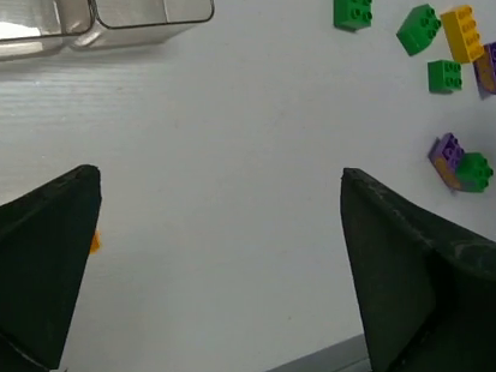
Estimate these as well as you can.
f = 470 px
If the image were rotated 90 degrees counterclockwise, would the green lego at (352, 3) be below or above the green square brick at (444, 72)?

Below.

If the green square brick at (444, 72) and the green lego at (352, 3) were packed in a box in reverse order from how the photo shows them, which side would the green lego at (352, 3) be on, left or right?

Right.

